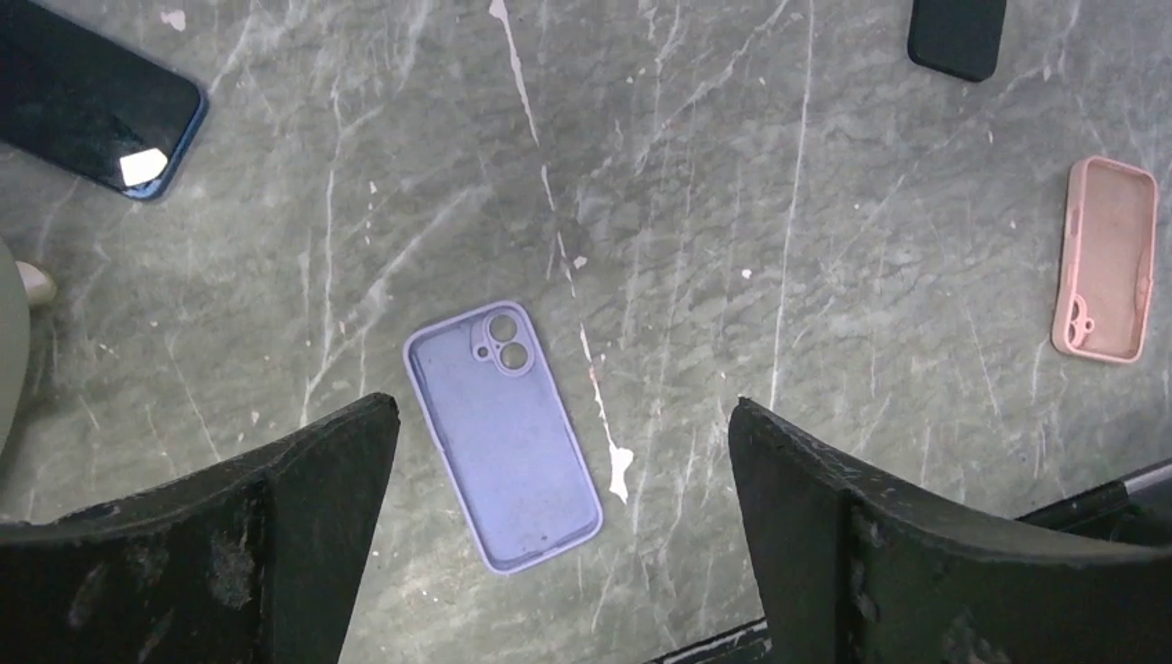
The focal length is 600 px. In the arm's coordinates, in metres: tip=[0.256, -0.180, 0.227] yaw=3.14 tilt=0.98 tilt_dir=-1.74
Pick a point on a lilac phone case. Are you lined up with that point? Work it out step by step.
Lilac phone case: at (494, 414)
Where the gripper would land, going straight down: (488, 388)
Offset right in the picture ≈ 0.004 m
Offset up in the picture ≈ -0.016 m
Picture right, in the arm's axes = (cos(yaw), sin(yaw)) = (cos(3.14), sin(3.14)) = (-1.000, 0.002)
Picture up, in the arm's axes = (-sin(yaw), cos(yaw)) = (-0.002, -1.000)
Move = offset right * picture right + offset up * picture up = 0.004 * (-1.000, 0.002) + (-0.016) * (-0.002, -1.000) = (-0.004, 0.016) m
Goal = tip + move = (0.256, -0.180) + (-0.004, 0.016) = (0.252, -0.164) m
Distance to move = sqrt((-0.004)^2 + 0.016^2) = 0.016 m
Lined up (within 0.02 m)? 0.016 < 0.02, so yes
